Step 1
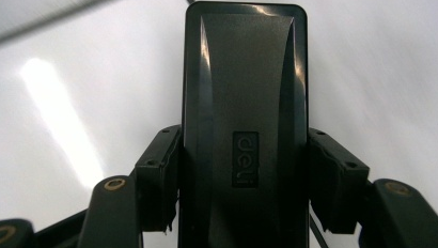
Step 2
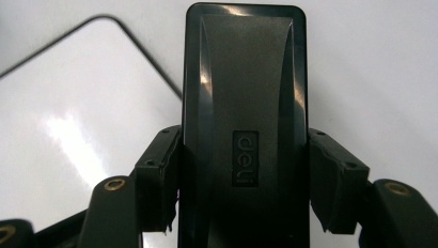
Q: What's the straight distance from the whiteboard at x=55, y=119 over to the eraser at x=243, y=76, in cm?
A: 14.5
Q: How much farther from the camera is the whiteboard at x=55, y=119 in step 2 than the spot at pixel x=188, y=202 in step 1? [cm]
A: 8.2
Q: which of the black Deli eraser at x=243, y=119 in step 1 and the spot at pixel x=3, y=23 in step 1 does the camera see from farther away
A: spot at pixel x=3, y=23 in step 1
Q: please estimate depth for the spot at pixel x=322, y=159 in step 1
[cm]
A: 7.2
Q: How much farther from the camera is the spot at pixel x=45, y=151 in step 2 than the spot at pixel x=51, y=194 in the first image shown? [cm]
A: 4.9
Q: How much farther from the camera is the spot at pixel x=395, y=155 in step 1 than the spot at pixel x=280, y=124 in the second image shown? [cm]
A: 5.6
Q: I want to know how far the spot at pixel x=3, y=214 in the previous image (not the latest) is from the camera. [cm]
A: 9.9
